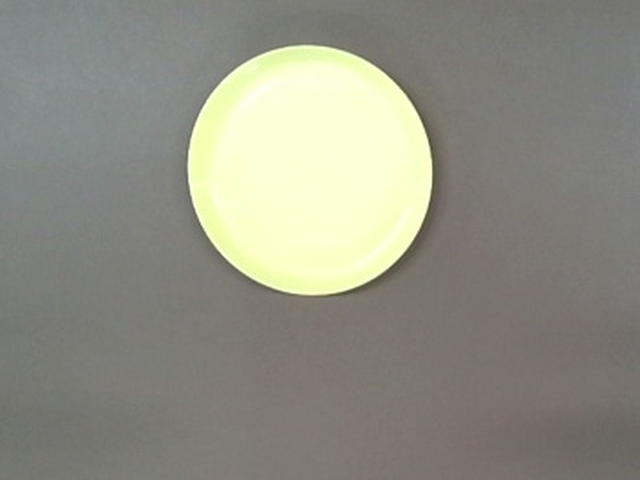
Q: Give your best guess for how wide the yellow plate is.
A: My estimate is 18.5 centimetres.
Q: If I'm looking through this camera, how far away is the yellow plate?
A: That's 53.7 centimetres.
